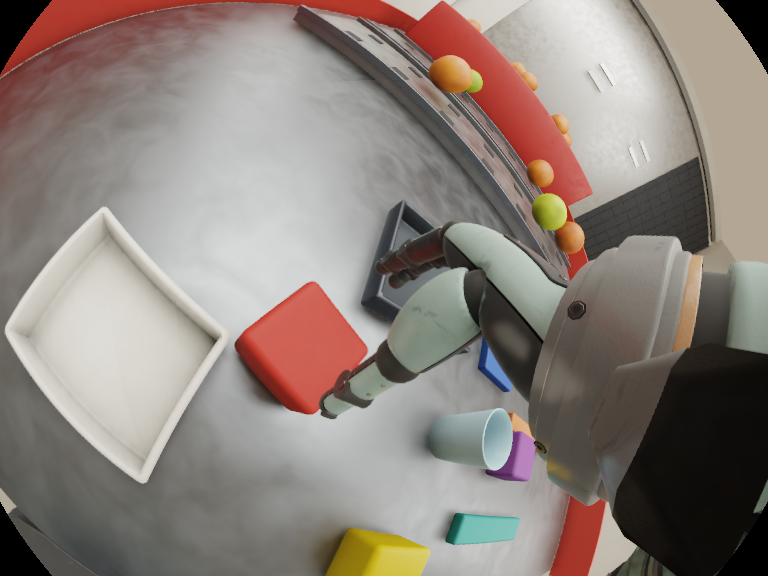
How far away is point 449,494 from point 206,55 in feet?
2.272

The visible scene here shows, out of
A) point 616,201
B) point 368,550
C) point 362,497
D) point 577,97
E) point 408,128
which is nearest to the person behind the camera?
point 368,550

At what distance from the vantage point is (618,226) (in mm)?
2317

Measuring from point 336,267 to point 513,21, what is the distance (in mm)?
2924

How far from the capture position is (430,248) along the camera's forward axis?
0.426 ft

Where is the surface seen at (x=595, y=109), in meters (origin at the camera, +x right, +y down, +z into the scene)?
(2.096, -1.769, 1.592)

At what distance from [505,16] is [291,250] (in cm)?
290.1

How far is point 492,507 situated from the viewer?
0.285 metres

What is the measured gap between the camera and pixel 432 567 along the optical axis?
0.623 feet

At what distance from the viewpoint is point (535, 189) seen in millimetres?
1147

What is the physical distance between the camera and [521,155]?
108.4 centimetres

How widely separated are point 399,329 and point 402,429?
0.672 ft

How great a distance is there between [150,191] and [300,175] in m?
0.163

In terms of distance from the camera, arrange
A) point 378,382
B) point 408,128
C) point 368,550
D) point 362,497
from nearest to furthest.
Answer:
point 378,382
point 368,550
point 362,497
point 408,128

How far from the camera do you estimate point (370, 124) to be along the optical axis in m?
0.400

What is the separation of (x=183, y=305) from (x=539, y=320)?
186 mm

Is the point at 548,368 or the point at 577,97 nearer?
the point at 548,368

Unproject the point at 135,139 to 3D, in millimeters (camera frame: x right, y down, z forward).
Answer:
(-244, -146, 147)

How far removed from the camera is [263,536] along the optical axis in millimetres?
125

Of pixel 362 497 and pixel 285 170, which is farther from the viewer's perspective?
pixel 285 170

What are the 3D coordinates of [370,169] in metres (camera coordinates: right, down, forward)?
(-0.019, -0.169, 0.352)

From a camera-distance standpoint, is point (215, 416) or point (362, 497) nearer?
point (215, 416)

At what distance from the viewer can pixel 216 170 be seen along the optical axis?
0.668 ft
